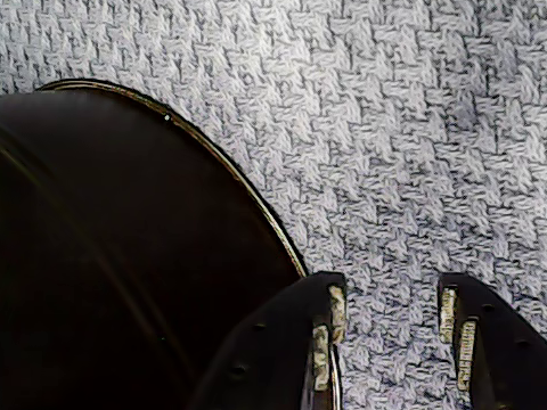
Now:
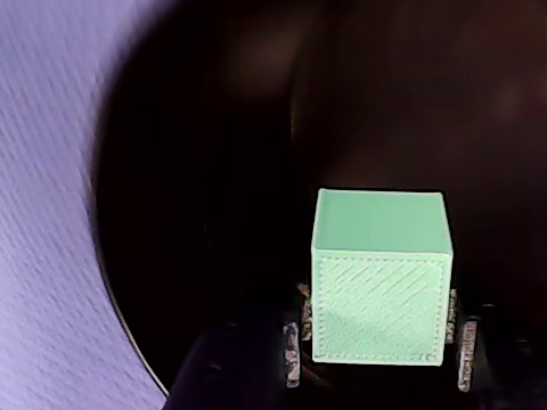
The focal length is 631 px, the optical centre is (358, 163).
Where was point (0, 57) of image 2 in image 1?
out of view
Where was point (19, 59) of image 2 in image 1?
out of view
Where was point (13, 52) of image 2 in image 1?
out of view
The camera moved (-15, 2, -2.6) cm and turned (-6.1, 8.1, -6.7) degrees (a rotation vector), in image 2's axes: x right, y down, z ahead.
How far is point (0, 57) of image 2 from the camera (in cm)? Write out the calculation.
In image 1: out of view, so can't triangulate
Depth ≈ 25.1 cm
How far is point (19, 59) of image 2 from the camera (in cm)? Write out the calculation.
In image 1: out of view, so can't triangulate
Depth ≈ 24.8 cm
